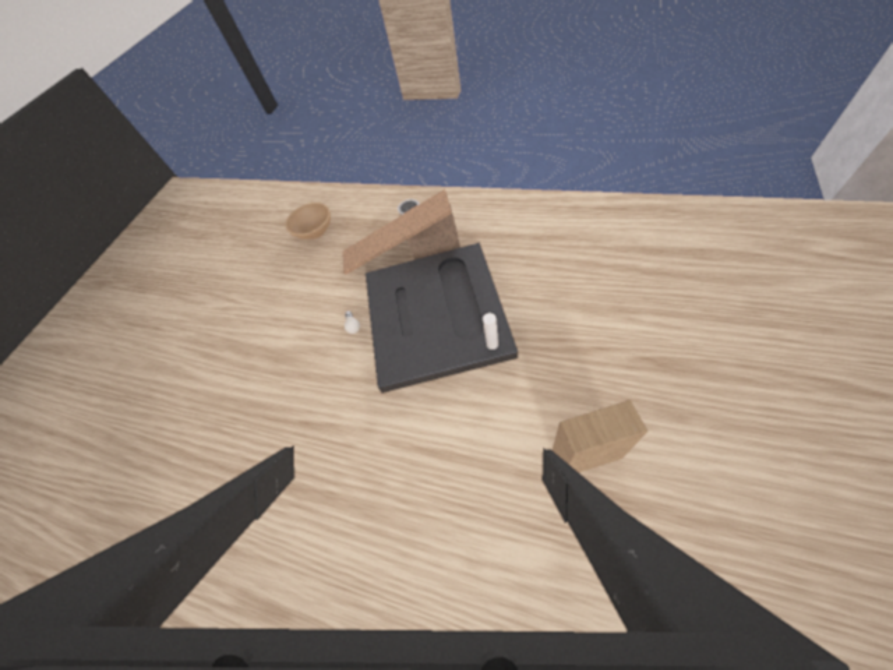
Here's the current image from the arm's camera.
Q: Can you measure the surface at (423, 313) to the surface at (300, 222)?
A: 34 cm
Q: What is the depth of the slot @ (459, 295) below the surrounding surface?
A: 1 cm
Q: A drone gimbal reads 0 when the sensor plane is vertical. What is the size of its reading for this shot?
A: 57 degrees
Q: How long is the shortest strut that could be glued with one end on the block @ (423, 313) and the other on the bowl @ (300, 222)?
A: 14 cm
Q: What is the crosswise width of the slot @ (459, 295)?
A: 4 cm
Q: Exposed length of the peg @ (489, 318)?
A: 6 cm
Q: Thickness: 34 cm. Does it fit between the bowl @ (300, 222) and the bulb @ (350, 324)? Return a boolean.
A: false
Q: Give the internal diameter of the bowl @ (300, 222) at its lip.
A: 8 cm
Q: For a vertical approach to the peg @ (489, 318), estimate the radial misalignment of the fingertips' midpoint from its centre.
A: 22 cm
